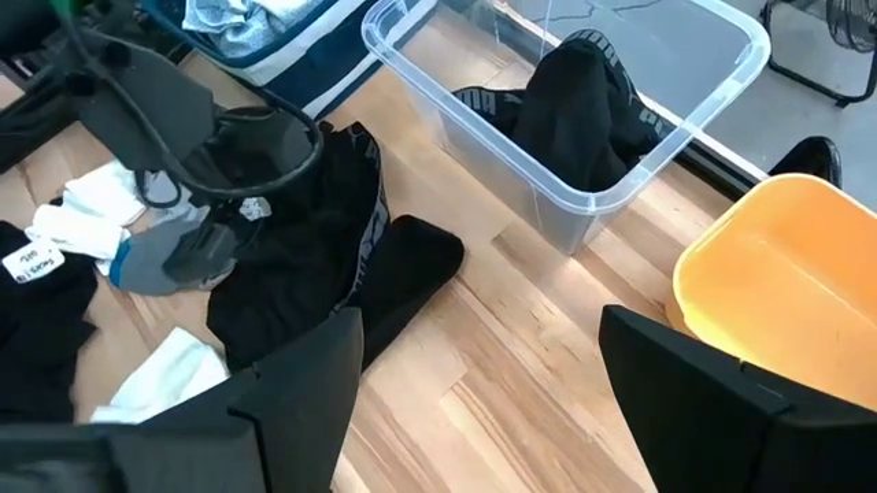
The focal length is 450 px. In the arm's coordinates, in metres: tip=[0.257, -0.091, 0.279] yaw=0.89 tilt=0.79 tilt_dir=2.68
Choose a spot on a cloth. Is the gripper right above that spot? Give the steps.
Cloth: at (184, 369)
Spot straight below the gripper: (533, 402)
Offset right in the image ≈ -0.325 m
Offset up in the image ≈ 0.029 m
Image right, in the arm's axes = (cos(yaw), sin(yaw)) = (cos(0.89), sin(0.89)) = (0.629, 0.777)
Image up, in the arm's axes = (-sin(yaw), cos(yaw)) = (-0.777, 0.629)
Move = offset right × image right + offset up × image up = -0.325 × (0.629, 0.777) + 0.029 × (-0.777, 0.629) = (-0.227, -0.234) m
Goal = tip + move = (0.257, -0.091) + (-0.227, -0.234) = (0.030, -0.325) m
Distance to move = √((-0.227)² + (-0.234)²) = 0.326 m
Lined up (within 0.02 m)? 0.326 ≥ 0.02, so no
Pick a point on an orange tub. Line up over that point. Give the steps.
Orange tub: at (774, 275)
Spot straight below the gripper: (533, 402)
Offset right in the image ≈ 0.209 m
Offset up in the image ≈ 0.100 m
Image right, in the arm's axes = (cos(yaw), sin(yaw)) = (cos(0.89), sin(0.89)) = (0.629, 0.777)
Image up, in the arm's axes = (-sin(yaw), cos(yaw)) = (-0.777, 0.629)
Move = offset right × image right + offset up × image up = 0.209 × (0.629, 0.777) + 0.100 × (-0.777, 0.629) = (0.054, 0.225) m
Goal = tip + move = (0.257, -0.091) + (0.054, 0.225) = (0.311, 0.134) m
Distance to move = √(0.054² + 0.225²) = 0.231 m
Lined up to begin with (within 0.02 m)? 0.231 ≥ 0.02, so no
